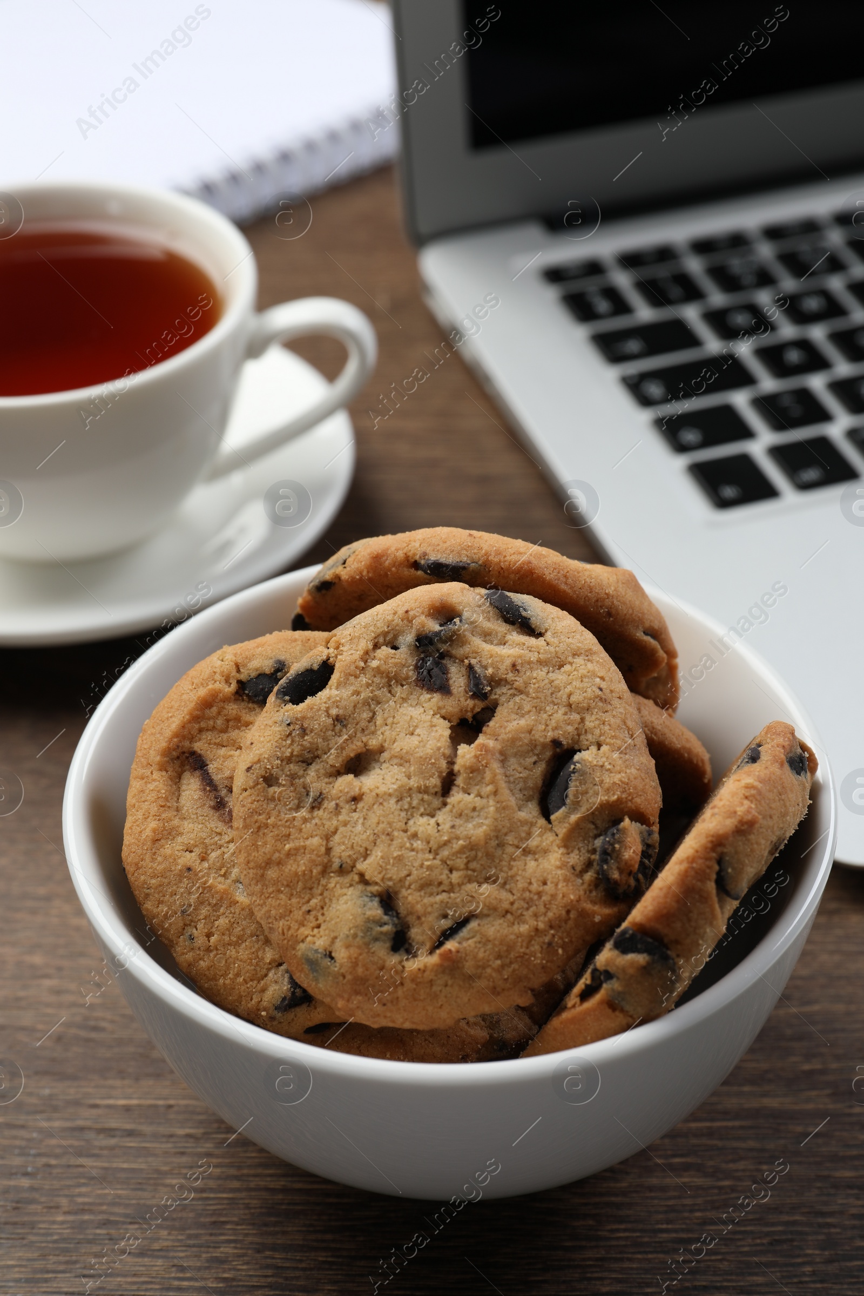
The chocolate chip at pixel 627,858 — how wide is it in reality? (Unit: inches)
0.3 inches

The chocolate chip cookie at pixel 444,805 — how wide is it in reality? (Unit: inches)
2.7 inches

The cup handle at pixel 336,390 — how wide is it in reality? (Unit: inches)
1.1 inches

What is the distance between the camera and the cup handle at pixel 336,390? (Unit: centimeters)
40.3 centimeters

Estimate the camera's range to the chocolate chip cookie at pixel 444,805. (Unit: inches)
10.4 inches

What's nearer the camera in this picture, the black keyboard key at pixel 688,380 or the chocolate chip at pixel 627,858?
The chocolate chip

